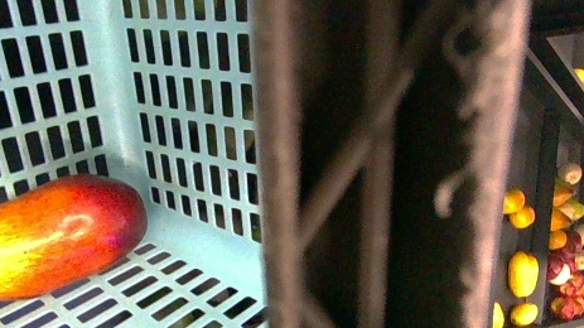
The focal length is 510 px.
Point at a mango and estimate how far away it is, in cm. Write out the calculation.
Location: (43, 237)
Endpoints: (25, 195), (63, 287)
Size in pixels = √((63 - 25)² + (287 - 195)²) = 100 px
True size ≈ 5.6 cm
Depth = focal length × true size / size in pixels = 510 × 5.6 / 100 = 28.6 cm
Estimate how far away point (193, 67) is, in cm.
28.4
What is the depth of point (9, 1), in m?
0.269
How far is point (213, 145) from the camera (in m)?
0.299
